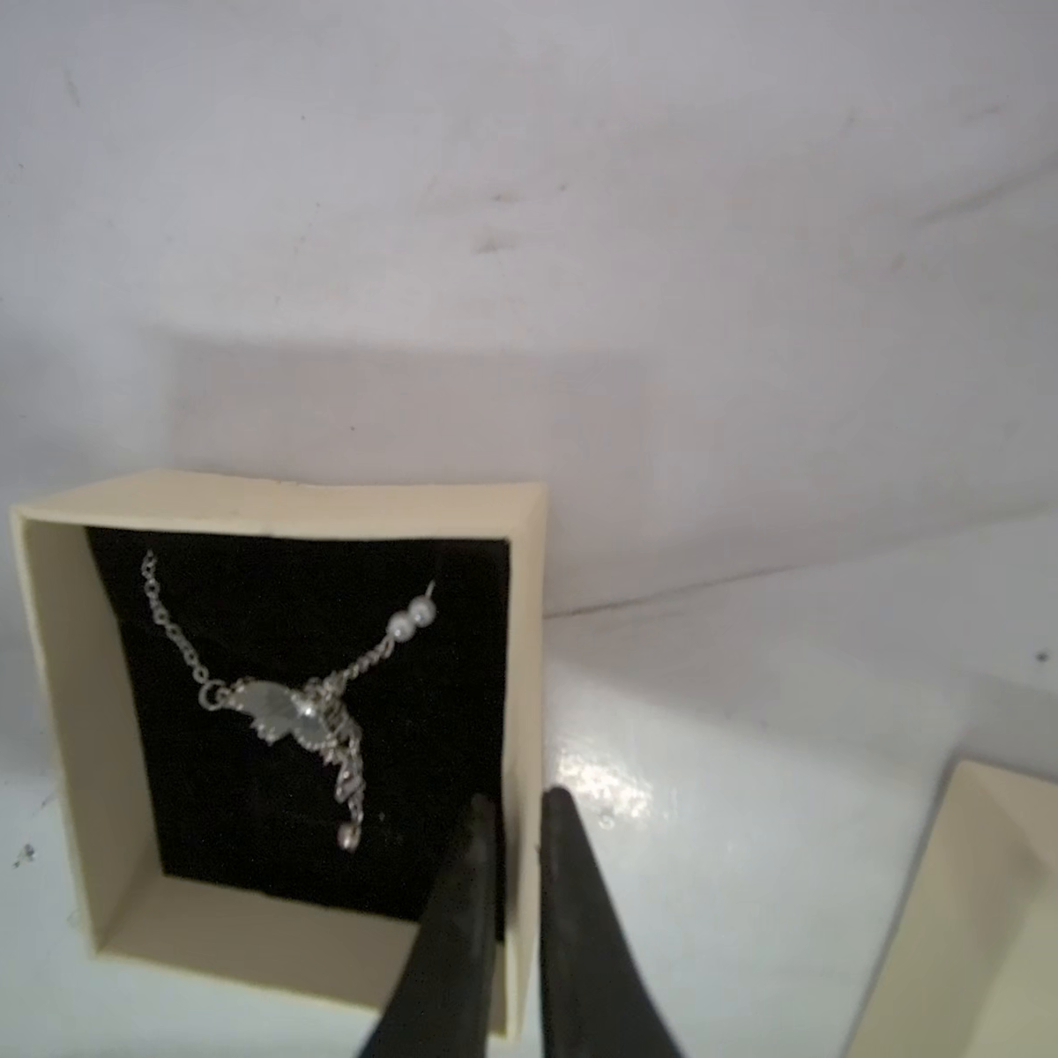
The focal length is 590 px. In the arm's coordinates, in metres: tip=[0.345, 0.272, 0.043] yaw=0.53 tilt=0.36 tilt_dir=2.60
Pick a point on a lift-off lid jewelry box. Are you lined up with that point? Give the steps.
Lift-off lid jewelry box: pixel (288, 644)
Going straight down, the gripper lands at: (538, 741)
Error right in the picture ≈ -0.047 m
Error up in the picture ≈ 0.023 m
Picture right, in the arm's axes = (cos(yaw), sin(yaw)) = (cos(0.53), sin(0.53)) = (0.863, 0.506)
Picture up, in the arm's axes = (-sin(yaw), cos(yaw)) = (-0.506, 0.863)
Move = error right × picture right + error up × picture up = -0.047 × (0.863, 0.506) + 0.023 × (-0.506, 0.863) = (-0.052, -0.004) m
Target = tip + move = (0.345, 0.272) + (-0.052, -0.004) = (0.293, 0.268) m
Distance to move = √((-0.052)² + (-0.004)²) = 0.052 m
Lined up (within 0.02 m)? 0.052 ≥ 0.02, so no
